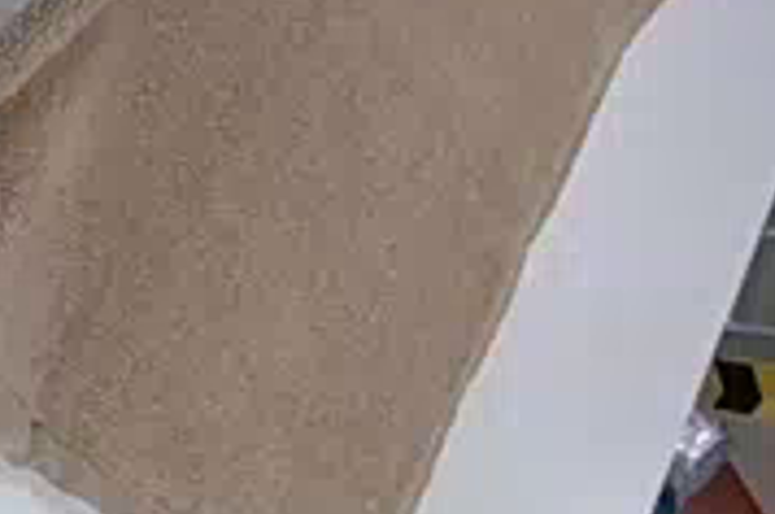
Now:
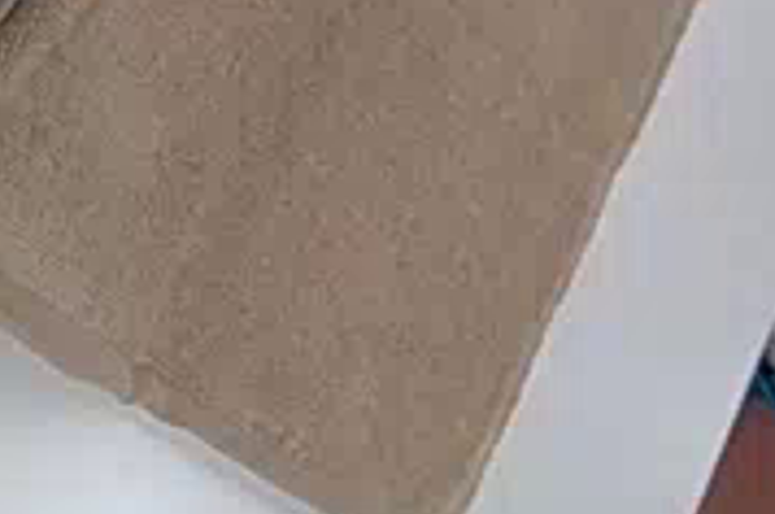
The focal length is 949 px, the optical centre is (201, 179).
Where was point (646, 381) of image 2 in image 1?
[552, 507]
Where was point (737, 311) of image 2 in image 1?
[642, 435]
